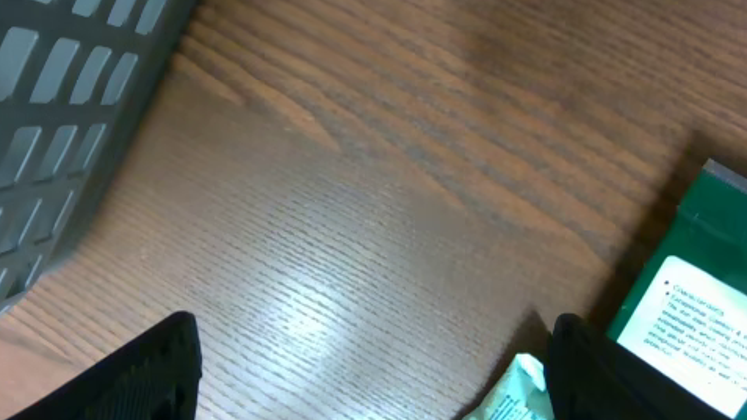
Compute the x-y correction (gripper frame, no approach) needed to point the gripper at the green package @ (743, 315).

The alignment correction needed for the green package @ (743, 315) in the gripper frame is 6.1 inches to the right and 3.0 inches down.

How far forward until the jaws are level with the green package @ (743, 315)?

3.5 inches from the fingertips.

